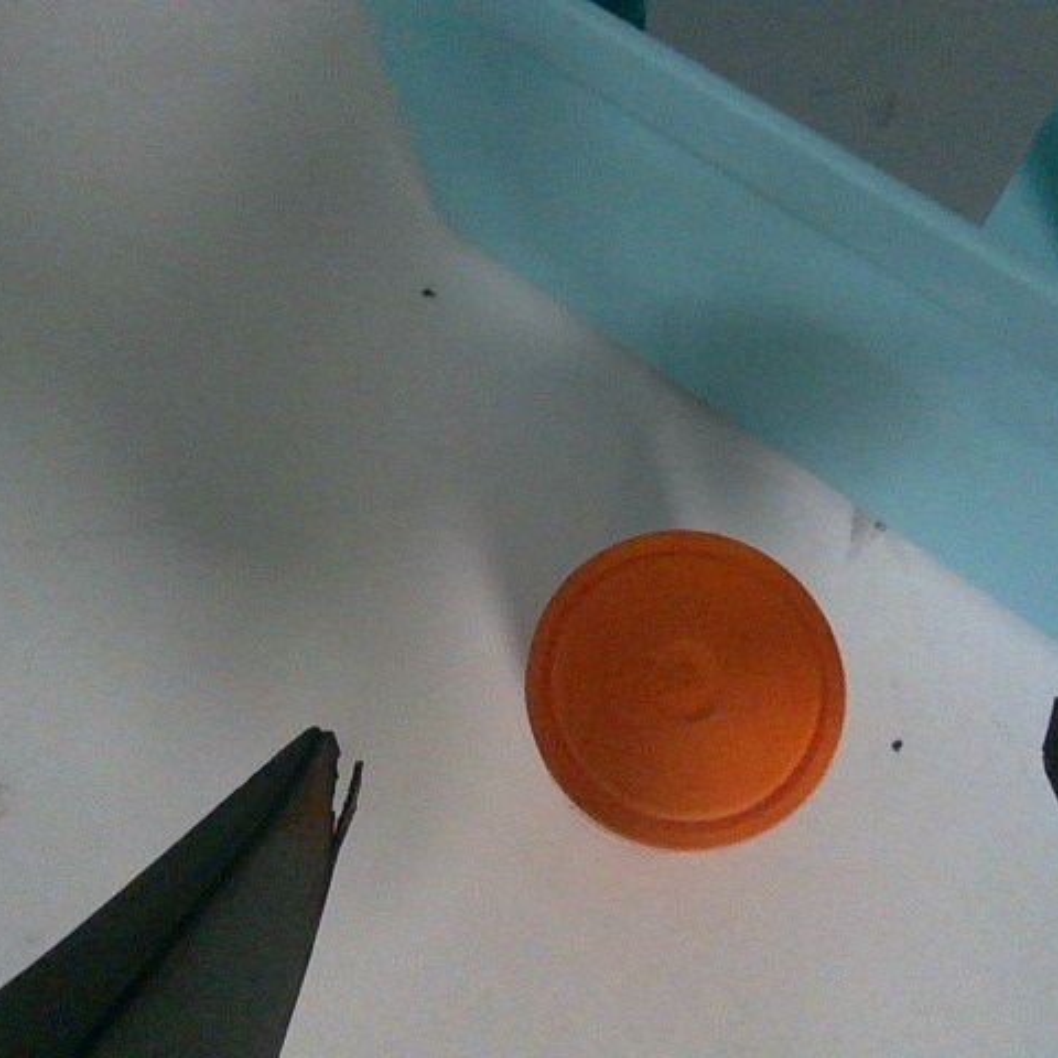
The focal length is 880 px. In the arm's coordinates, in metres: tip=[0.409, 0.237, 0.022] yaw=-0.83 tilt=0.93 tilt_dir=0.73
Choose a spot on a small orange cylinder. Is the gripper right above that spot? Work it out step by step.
Small orange cylinder: pixel (686, 688)
Going straight down, the gripper lands at: (641, 767)
Offset right in the image ≈ 0.007 m
Offset up in the image ≈ 0.010 m
Image right, in the arm's axes = (cos(yaw), sin(yaw)) = (cos(-0.83), sin(-0.83)) = (0.675, -0.738)
Image up, in the arm's axes = (-sin(yaw), cos(yaw)) = (0.738, 0.675)
Move = offset right × image right + offset up × image up = 0.007 × (0.675, -0.738) + 0.010 × (0.738, 0.675) = (0.012, 0.002) m
Target = tip + move = (0.409, 0.237) + (0.012, 0.002) = (0.421, 0.239) m
Distance to move = √(0.012² + 0.002²) = 0.012 m
Lined up (within 0.02 m)? 0.012 < 0.02, so yes
